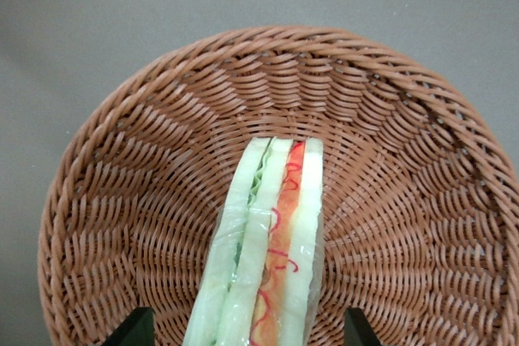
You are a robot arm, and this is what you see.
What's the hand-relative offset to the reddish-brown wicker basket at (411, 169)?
Shift 103 mm right, 67 mm up and 70 mm forward.
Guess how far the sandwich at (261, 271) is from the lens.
That's 148 mm.
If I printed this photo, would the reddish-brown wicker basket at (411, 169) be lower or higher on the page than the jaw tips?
The reddish-brown wicker basket at (411, 169) is higher in the photo.
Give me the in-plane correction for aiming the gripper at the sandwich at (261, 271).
Slide 5 mm right and 26 mm up.
